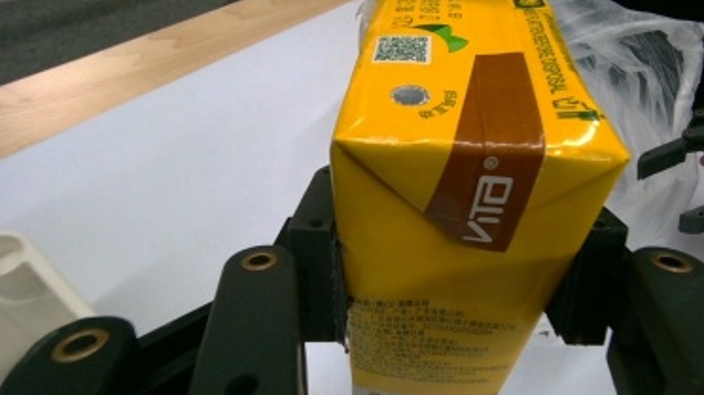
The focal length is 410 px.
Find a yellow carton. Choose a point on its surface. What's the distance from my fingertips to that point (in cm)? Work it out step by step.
Where the fingertips would meet: at (432, 194), depth ≈ 11.2 cm
Yellow carton: at (479, 155), depth ≈ 6.1 cm
Ahead = object depth - fingertip depth = 6.1 - 11.2 = -5.1 cm
Right of the fingertips ≈ 0.3 cm
Down from the fingertips ≈ -0.7 cm
Distance = √(ahead² + right² + down²) = √((-5.1)² + 0.3² + (-0.7)²) = 5.2 cm
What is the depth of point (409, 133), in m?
0.062
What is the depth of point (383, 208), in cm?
6.8
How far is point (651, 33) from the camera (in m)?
0.367
